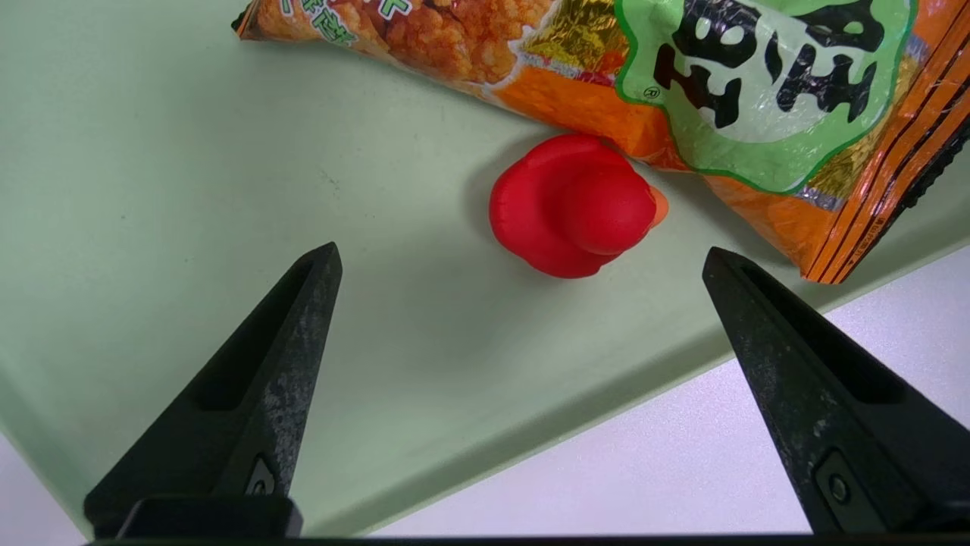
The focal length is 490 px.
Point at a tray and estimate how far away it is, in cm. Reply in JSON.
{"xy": [207, 152], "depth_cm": 17.5}
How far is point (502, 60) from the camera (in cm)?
12.8
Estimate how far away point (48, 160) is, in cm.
17.7
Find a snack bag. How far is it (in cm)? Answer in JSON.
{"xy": [790, 97], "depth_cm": 11.3}
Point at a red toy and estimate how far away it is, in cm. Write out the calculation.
Position in the image: (574, 207)
Edges: (521, 257), (622, 156)
Apparent size = sqrt((622 - 521)^2 + (257 - 156)^2) = 143 px
Real size ≈ 4.4 cm
Distance from the camera = focal length * real size / apparent size = 490 * 4.4 / 143 = 15.1 cm
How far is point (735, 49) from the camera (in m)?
0.108
